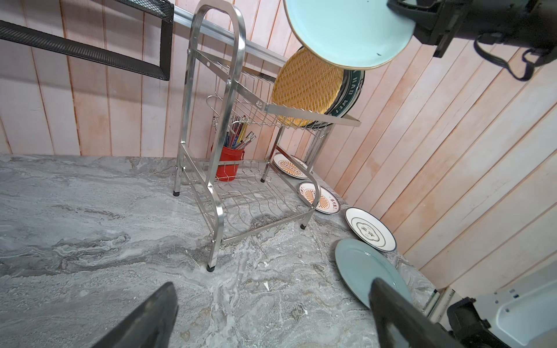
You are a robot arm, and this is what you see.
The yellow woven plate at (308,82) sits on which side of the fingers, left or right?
right
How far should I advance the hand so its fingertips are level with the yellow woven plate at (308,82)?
approximately 426 millimetres
